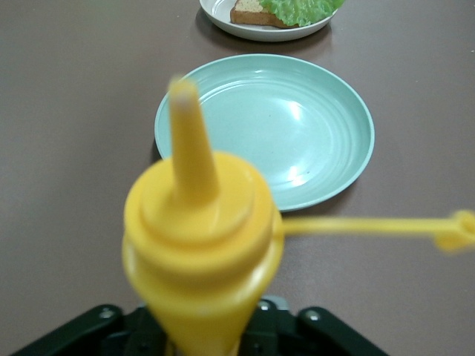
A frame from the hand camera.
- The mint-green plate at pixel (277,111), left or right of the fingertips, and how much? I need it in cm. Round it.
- 5 cm to the right.
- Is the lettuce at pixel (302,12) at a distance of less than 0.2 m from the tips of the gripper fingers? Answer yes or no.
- No.
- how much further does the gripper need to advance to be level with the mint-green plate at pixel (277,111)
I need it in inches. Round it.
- 6 in.
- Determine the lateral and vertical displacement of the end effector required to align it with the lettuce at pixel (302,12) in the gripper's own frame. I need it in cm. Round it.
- 10 cm to the right, then 25 cm up.
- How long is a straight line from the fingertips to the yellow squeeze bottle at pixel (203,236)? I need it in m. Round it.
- 0.08 m.
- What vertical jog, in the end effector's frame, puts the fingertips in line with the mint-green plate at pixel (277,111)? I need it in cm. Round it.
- 11 cm up.
